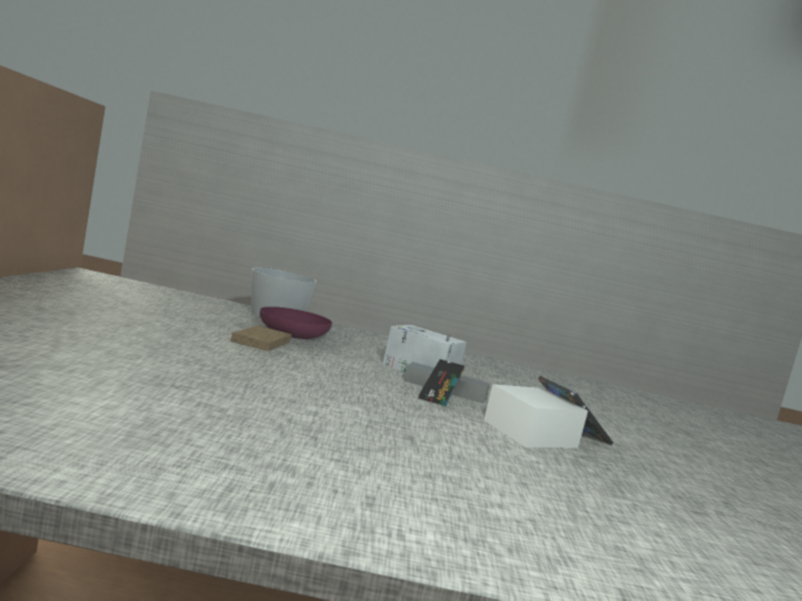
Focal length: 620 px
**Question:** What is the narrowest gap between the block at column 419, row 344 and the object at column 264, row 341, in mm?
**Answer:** roughly 158 mm

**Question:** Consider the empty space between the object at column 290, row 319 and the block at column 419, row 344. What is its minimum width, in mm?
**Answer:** roughly 123 mm

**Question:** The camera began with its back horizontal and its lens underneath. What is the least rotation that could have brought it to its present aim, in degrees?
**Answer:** roughly 83°

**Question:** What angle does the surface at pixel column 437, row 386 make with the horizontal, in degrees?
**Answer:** roughly 19°

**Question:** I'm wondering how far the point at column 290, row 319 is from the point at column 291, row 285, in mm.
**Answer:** roughly 64 mm

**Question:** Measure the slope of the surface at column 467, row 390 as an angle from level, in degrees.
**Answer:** roughly 89°

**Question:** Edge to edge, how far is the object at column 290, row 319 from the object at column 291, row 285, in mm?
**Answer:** roughly 12 mm

